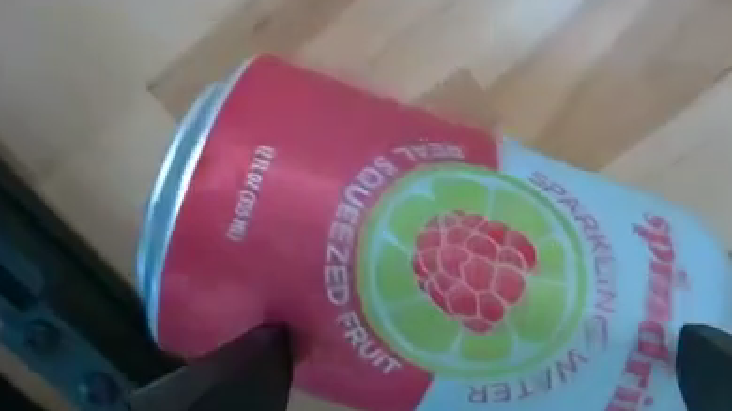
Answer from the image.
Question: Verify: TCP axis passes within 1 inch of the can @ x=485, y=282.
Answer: Yep.

